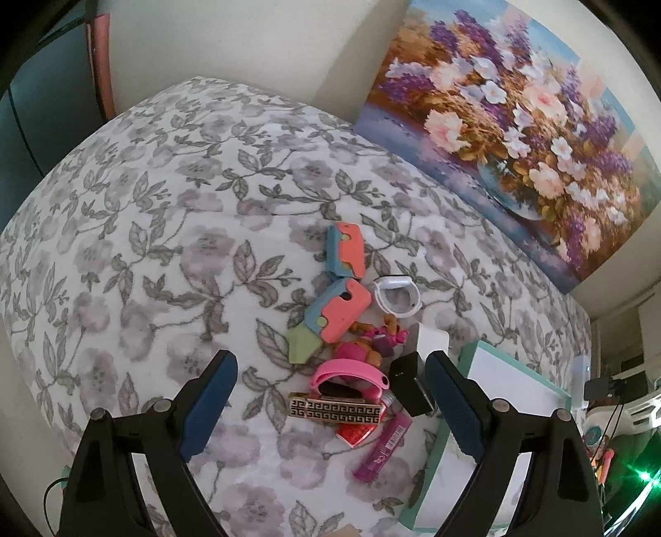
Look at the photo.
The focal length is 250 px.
### The floral bedspread near (x=173, y=231) is how far from the camera? I need it in cm. No need to be exact. Spell it out.
Twenty-six centimetres.

### The flower painting near (x=516, y=123) — depth? I need it in cm. No need to be exact. Spell it out.
Twenty-six centimetres.

### Give the depth of point (x=185, y=215) relative to the camera. I need it in cm. No need to be exact. Spell it out.
Twenty-seven centimetres.

### Would point (x=415, y=350) be more than 40 centimetres from the camera in this shot? True or false?
False.

### Given 70 centimetres, is point (x=282, y=222) nearer the camera than that? True or false?
True.

### Where along the depth axis is point (x=127, y=357), counting from the camera? I need it in cm. No need to be exact. Spell it out.
Nineteen centimetres.

